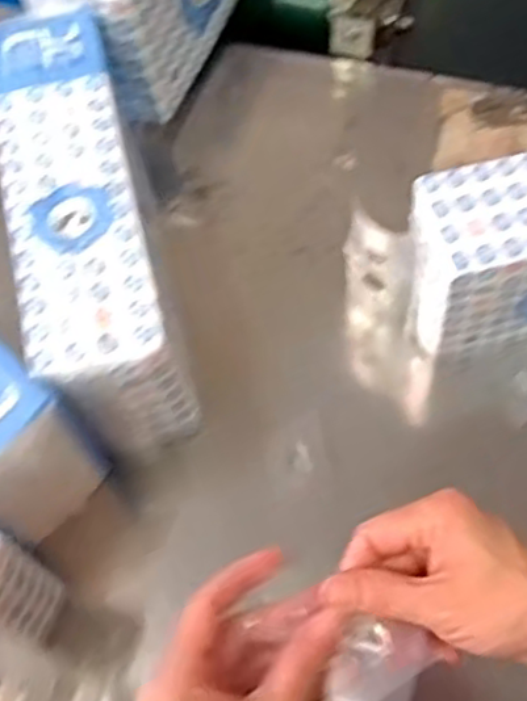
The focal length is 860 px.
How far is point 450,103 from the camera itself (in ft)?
2.87

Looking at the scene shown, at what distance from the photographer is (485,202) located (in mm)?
624

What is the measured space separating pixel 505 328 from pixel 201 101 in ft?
1.45

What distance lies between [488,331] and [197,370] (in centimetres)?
26.4

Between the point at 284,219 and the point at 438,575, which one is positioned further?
the point at 284,219

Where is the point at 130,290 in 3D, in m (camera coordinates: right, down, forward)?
(-0.091, -0.043, 0.614)

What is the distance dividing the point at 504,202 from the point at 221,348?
29.9 cm

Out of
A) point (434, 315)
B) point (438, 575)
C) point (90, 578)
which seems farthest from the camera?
point (90, 578)

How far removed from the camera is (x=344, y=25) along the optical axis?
0.88m

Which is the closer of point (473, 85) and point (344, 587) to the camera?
point (344, 587)

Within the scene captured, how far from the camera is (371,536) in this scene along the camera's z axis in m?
0.44

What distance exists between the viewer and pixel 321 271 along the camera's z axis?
818 millimetres

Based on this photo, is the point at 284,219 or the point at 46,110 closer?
the point at 46,110

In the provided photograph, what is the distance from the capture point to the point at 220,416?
0.78 metres

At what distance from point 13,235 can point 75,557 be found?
0.896ft

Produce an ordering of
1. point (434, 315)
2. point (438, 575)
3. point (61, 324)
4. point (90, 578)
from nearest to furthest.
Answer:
point (438, 575) < point (61, 324) < point (434, 315) < point (90, 578)

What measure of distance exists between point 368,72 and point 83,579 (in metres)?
0.58

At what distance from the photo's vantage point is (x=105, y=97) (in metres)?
0.69

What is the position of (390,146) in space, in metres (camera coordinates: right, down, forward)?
(0.128, -0.207, 0.846)

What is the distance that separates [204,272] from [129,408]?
0.661 ft

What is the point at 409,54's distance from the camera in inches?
66.32

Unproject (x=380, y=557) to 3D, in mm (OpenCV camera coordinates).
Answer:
(61, 106, 443)

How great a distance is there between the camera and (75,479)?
2.216ft
